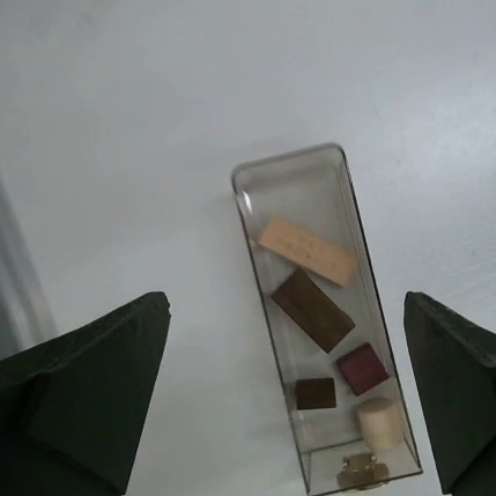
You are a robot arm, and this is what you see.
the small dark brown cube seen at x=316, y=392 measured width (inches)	1.2
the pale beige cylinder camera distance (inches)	13.2
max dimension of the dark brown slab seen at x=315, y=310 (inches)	2.4
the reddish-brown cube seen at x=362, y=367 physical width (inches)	1.1
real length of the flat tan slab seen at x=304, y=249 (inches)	3.2
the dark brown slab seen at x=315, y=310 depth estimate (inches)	13.2
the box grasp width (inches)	3.6
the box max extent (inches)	10.2
